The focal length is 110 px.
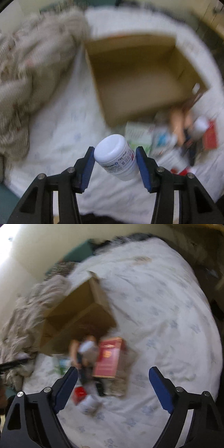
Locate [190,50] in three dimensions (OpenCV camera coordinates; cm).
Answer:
(39.4, -33.0, 36.6)

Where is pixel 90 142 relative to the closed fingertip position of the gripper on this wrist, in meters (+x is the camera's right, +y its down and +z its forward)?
(-0.062, 0.034, 0.142)

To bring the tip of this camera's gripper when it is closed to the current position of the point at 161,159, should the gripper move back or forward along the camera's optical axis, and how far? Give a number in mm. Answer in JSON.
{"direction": "forward", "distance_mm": 92}

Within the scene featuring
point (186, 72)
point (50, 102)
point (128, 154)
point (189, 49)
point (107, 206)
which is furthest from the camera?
point (189, 49)

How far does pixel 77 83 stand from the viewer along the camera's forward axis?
345 mm

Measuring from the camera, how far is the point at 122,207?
0.195m

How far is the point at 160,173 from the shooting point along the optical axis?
6.4 centimetres

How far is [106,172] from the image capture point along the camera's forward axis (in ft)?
0.782

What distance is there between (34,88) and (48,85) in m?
0.051

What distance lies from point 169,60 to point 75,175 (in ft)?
1.356

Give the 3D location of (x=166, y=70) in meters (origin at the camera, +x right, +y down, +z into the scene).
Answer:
(0.194, -0.155, 0.333)

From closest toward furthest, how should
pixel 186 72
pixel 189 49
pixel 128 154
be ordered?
pixel 128 154, pixel 186 72, pixel 189 49

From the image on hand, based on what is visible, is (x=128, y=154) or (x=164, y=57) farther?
(x=164, y=57)

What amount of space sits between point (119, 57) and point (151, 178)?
350mm

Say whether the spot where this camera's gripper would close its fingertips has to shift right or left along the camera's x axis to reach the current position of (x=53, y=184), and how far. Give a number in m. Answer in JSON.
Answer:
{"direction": "left", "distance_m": 0.049}

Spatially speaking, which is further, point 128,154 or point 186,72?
point 186,72

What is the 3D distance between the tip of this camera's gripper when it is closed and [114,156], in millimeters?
33

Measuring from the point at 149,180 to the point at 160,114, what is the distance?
214 mm

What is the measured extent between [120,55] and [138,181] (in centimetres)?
37.9

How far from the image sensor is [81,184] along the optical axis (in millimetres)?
62

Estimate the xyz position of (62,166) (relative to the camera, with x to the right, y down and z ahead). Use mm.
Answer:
(-142, 149, 248)

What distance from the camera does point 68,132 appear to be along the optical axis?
28.2 cm

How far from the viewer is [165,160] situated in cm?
21.6

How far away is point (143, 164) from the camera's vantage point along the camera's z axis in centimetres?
8.4

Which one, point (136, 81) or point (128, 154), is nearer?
point (128, 154)

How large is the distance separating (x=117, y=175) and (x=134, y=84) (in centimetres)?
27.4

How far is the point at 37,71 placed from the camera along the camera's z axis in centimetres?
25.2
